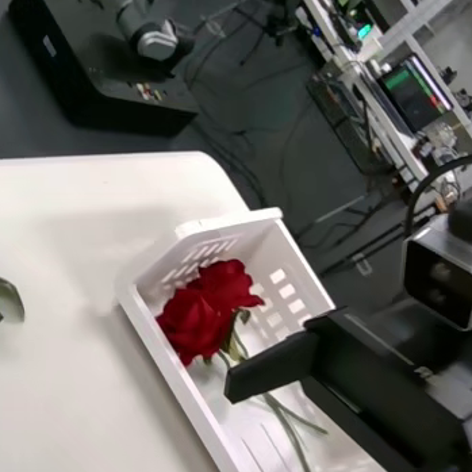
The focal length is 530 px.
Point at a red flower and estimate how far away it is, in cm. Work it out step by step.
Position in the image: (190, 323)
Edge pixels: (164, 309), (220, 347)
Span in the image = √((220 − 164)² + (347 − 309)²) = 68 px
Actual span ≈ 7.5 cm
Depth = focal length × actual span ÷ span in the image = 530 × 7.5 ÷ 68 = 58.5 cm
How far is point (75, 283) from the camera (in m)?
0.576
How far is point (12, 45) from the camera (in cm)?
204.3
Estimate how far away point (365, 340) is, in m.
0.284
